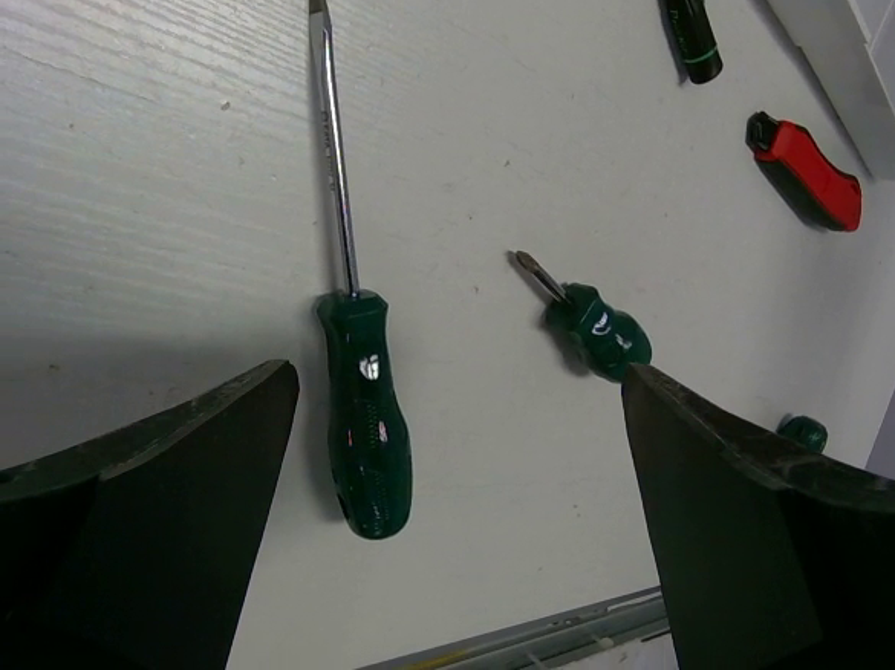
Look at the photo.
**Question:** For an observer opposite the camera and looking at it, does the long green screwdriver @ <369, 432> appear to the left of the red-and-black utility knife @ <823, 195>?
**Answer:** No.

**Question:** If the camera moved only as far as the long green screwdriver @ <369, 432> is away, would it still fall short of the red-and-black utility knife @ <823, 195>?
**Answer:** Yes.

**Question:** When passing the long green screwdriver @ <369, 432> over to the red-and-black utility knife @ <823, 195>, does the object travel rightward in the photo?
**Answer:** Yes.

